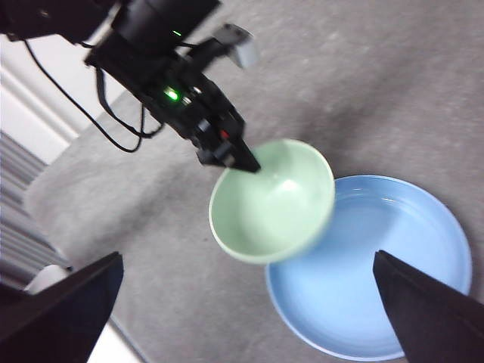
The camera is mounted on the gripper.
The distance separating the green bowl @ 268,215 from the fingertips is 282 mm.
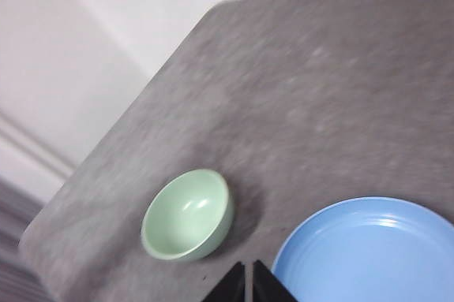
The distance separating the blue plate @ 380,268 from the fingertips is 280 mm.
